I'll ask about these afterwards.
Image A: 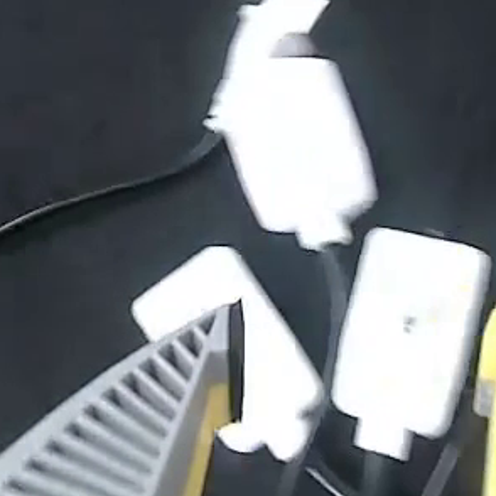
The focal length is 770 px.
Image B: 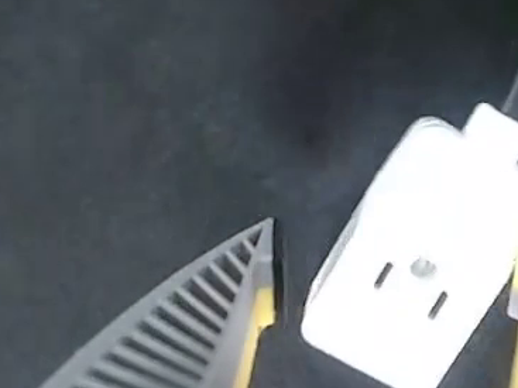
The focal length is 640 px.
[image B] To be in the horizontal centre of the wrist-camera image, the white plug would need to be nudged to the left.
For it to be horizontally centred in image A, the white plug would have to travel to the left.
